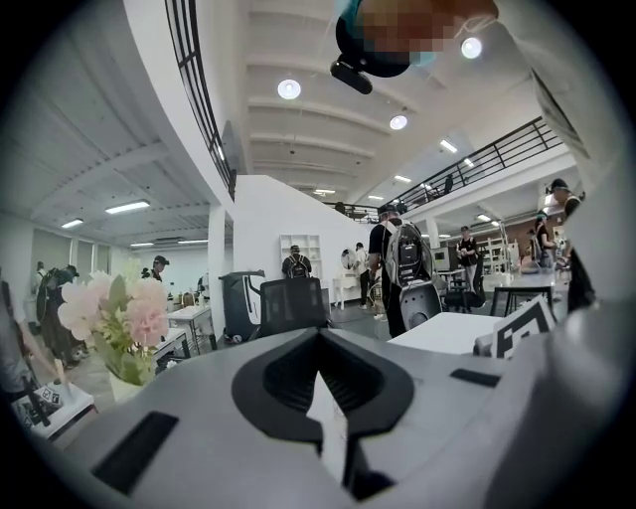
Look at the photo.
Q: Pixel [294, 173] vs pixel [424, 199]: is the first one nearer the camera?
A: no
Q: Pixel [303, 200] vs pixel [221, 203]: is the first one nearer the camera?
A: no
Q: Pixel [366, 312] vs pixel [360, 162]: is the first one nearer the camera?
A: yes
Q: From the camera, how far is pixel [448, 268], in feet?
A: approximately 7.7 feet
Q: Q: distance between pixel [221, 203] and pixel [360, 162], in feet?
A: approximately 23.7 feet
